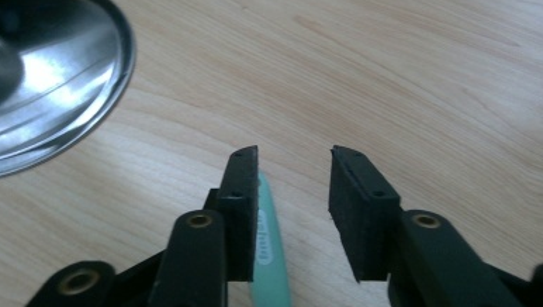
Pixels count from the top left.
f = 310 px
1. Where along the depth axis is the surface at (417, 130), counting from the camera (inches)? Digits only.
7.0
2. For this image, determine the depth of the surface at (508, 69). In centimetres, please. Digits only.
20.0
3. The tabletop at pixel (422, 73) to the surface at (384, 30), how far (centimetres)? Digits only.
4.1
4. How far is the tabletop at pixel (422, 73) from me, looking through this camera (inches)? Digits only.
7.6
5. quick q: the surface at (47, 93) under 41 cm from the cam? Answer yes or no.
Yes
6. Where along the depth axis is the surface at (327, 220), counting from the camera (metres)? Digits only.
0.152
